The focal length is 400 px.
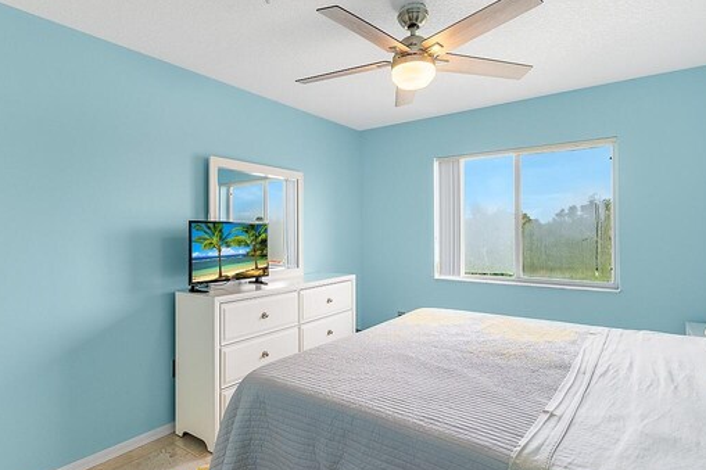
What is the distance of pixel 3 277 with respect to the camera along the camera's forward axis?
1.94 meters

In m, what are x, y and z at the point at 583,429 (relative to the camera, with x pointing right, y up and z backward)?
(0.69, -0.58, -1.27)

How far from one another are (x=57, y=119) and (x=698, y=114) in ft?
14.2

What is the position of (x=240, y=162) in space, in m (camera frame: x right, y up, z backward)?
(-0.92, 0.58, -3.16)

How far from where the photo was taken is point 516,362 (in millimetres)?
1912

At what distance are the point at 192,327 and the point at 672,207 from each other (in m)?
3.63

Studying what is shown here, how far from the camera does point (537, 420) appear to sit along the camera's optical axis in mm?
1320

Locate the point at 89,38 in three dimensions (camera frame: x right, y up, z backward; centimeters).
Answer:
(-158, 118, -227)

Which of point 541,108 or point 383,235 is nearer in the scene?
point 541,108

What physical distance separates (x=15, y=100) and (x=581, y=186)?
13.7 feet

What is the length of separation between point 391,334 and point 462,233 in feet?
7.23

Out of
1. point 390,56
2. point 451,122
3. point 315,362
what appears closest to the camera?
point 315,362

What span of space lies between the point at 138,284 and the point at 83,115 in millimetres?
1089

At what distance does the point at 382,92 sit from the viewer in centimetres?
343

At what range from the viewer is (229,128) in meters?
3.14

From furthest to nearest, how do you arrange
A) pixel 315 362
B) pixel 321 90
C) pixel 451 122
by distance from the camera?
pixel 451 122, pixel 321 90, pixel 315 362

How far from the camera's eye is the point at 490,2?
2.10 m

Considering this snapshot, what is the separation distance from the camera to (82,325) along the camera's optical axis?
7.40 feet

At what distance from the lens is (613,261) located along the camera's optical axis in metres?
3.50

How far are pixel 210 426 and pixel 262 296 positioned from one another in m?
0.87

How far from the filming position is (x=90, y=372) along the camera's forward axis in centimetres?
228

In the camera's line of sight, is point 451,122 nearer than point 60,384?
No

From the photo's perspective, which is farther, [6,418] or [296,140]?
[296,140]
